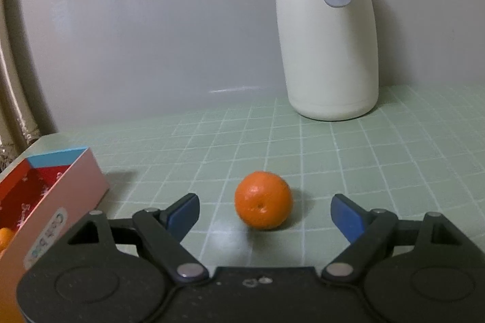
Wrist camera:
**Question:** In standard image coordinates, is the x value of the tall white jug greater than half the image width?
**Answer:** yes

**Question:** Hit the tall white jug sideways toward the nearest side edge of the frame. Which way is that, left or right?
**Answer:** right

